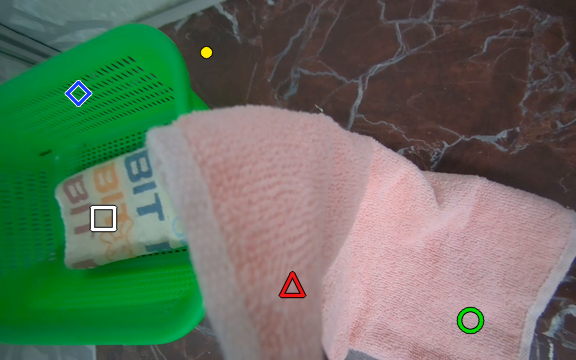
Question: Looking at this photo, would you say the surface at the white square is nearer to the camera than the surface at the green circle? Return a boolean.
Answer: False

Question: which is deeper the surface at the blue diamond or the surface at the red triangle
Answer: The surface at the blue diamond.

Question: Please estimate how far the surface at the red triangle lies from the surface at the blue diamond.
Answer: 0.322 m.

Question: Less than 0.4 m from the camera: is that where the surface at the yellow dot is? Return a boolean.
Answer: True

